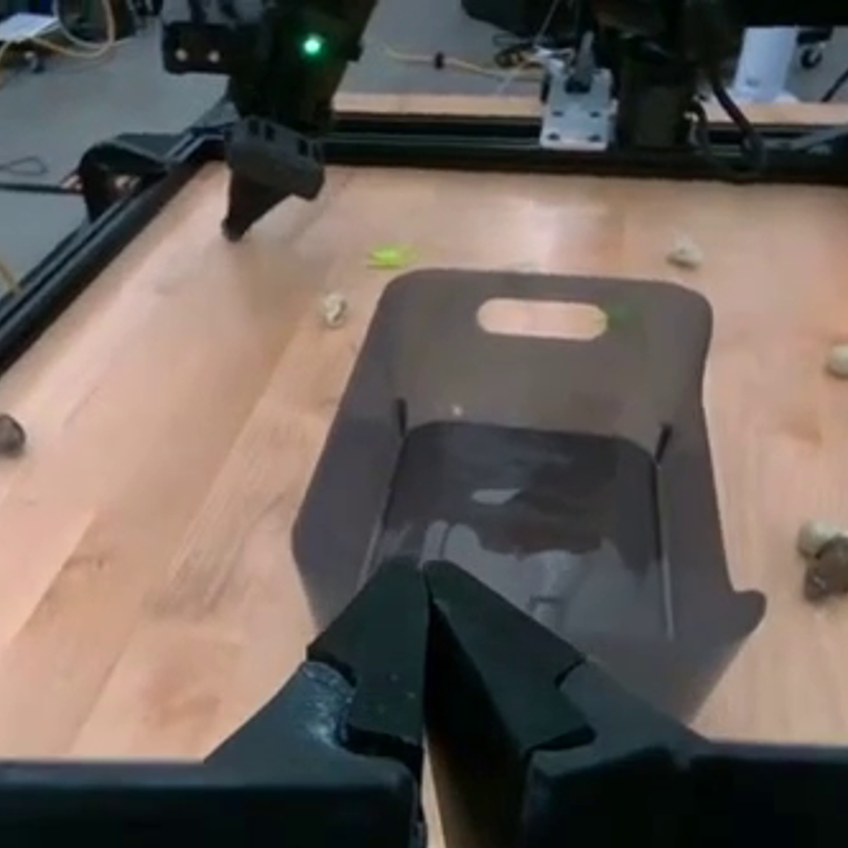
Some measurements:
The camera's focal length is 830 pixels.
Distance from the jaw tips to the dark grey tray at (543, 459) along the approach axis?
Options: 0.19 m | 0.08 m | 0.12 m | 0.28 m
0.28 m
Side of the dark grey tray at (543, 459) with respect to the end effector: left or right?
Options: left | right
right
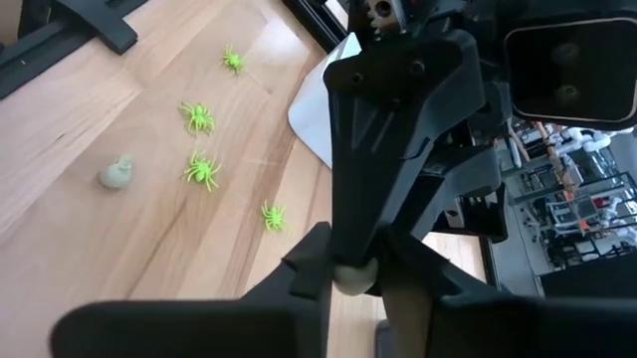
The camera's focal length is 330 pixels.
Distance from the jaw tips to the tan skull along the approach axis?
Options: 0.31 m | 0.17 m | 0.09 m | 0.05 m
0.09 m
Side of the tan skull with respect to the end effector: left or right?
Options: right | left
left
